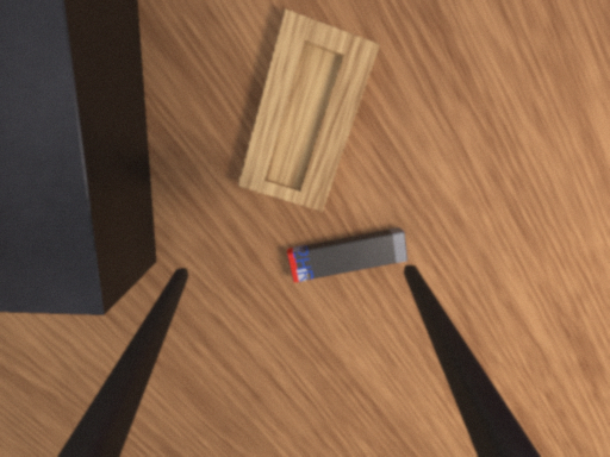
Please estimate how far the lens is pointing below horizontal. Roughly 73°.
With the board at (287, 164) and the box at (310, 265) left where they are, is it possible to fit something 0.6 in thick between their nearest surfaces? Yes.
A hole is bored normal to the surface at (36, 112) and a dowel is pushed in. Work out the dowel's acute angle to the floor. Roughly 90°.
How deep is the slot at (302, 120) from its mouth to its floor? Roughly 0.3 in.
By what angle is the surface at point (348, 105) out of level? Roughly 0°.
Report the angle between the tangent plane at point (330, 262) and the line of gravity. Roughly 90°.
